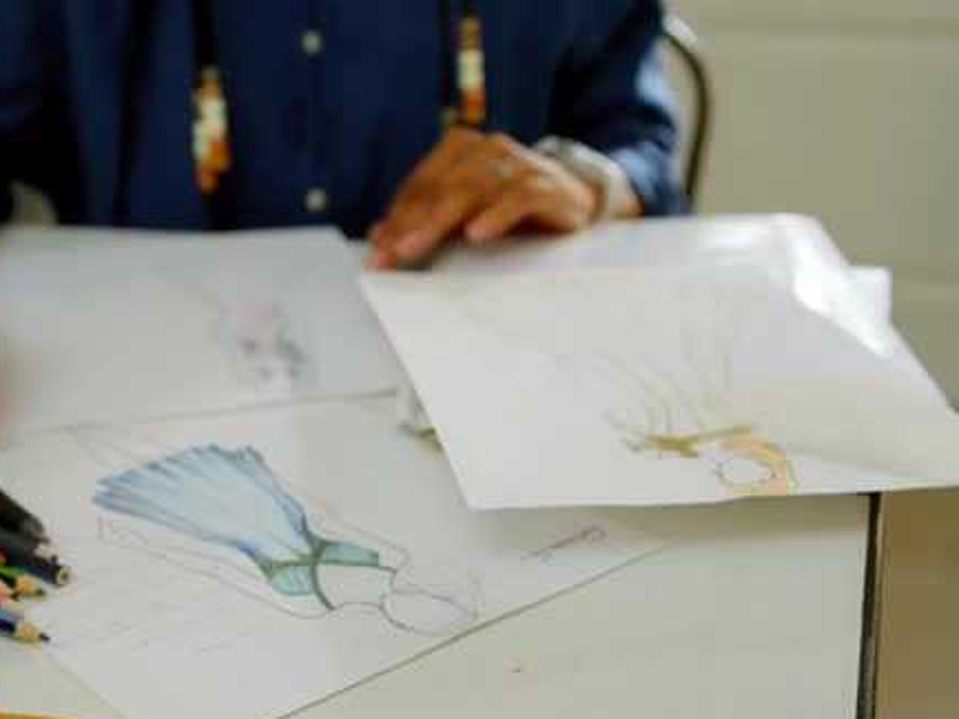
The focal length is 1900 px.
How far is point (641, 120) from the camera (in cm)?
147.2
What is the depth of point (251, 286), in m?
1.193
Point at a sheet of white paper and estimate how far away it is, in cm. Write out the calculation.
Pixel: (712, 246)
Edge pixels: (446, 255), (880, 308)
Span in the image = √((880 - 446)² + (308 - 255)²) = 437 px
True span ≈ 27.0 cm
Depth = focal length × true span / span in the image = 1900 × 27.0 / 437 = 117.4 cm
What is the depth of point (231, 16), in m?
1.383
